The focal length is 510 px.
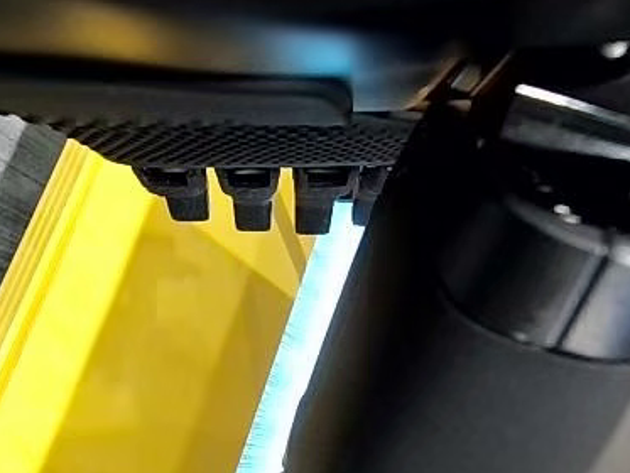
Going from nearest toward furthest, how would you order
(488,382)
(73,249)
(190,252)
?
(488,382) < (73,249) < (190,252)

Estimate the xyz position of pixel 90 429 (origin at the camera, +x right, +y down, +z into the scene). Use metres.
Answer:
(-0.265, 0.228, 0.579)

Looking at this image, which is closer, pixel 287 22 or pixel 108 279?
pixel 287 22

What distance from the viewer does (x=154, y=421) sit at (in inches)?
25.97

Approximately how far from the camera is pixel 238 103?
0.066 m

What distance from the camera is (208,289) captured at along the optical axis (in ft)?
2.366

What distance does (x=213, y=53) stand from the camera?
0.057 meters

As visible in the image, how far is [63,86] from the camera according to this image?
63 millimetres

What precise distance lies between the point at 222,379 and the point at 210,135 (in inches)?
28.72

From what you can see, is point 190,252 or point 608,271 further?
point 190,252

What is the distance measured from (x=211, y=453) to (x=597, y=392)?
78.1 cm

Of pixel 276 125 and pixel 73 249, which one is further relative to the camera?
pixel 73 249

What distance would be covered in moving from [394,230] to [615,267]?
0.030 m

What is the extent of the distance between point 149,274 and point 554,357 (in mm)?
609

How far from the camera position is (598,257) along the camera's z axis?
67 mm

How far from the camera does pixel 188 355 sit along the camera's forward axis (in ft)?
2.303

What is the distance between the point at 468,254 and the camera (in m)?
0.072

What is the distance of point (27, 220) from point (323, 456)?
2.164 ft

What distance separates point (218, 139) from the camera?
9.0cm

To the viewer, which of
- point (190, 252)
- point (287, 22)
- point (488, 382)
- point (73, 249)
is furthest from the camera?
point (190, 252)

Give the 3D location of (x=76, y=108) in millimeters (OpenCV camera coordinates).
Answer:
(-32, -17, 68)

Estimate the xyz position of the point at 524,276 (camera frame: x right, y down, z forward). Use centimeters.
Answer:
(2.8, 0.5, 7.0)

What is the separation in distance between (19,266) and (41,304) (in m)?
0.060
